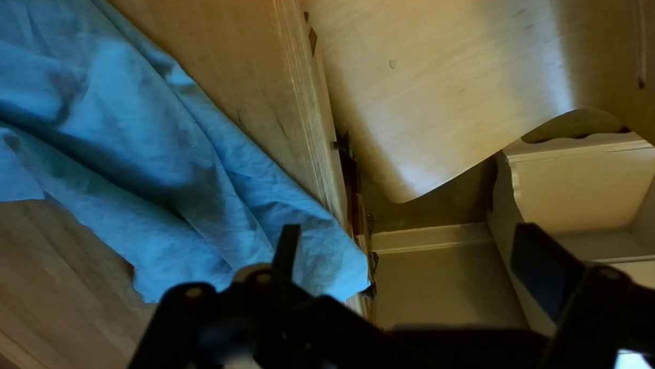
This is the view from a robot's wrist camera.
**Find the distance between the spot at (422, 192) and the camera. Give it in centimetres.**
79.9 centimetres.

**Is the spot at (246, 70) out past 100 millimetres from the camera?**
Yes.

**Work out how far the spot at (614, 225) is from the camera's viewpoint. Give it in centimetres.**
124.8 centimetres.

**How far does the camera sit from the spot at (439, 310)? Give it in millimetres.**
1193 millimetres.

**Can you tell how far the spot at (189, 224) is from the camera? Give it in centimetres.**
34.7 centimetres.

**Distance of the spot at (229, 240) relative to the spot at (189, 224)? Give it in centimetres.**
4.5 centimetres.

